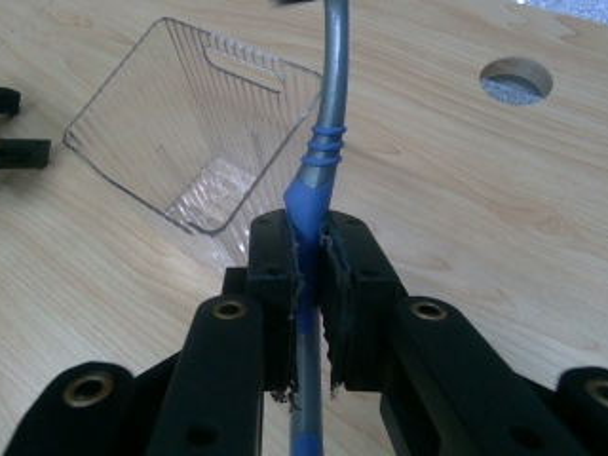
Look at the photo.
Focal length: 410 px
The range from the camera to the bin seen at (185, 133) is 276 millimeters.
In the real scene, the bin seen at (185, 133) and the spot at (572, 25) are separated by 318 millimeters, point to point.
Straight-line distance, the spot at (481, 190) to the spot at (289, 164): 158 millimeters.
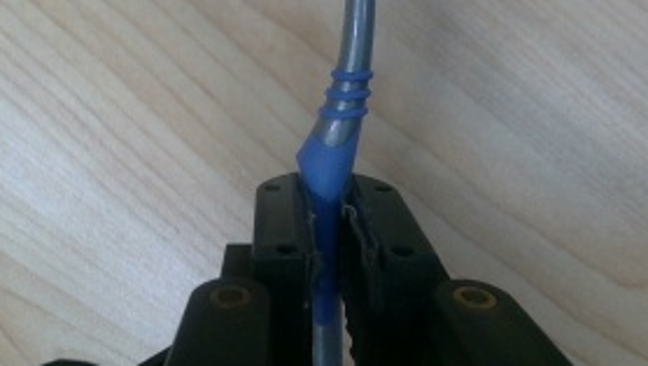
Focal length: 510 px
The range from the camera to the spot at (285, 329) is 78 millimeters.
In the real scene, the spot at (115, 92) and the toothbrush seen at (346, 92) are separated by 78 millimeters, point to point.
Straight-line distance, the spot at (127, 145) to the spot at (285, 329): 85 millimeters.
